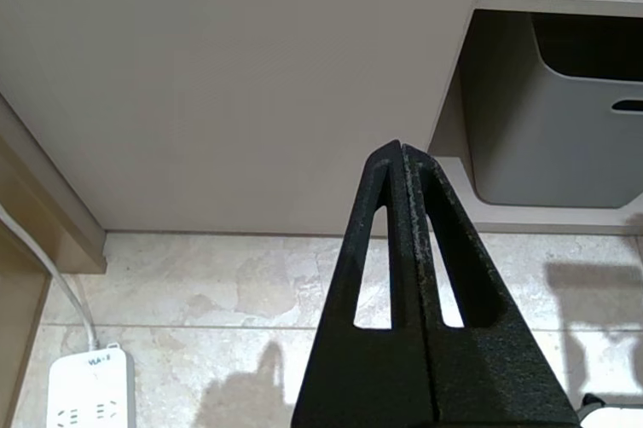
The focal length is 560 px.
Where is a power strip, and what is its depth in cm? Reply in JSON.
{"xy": [89, 417], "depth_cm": 67.3}
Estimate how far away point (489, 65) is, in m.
0.71
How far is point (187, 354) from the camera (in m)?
0.74
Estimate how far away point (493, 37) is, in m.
0.69
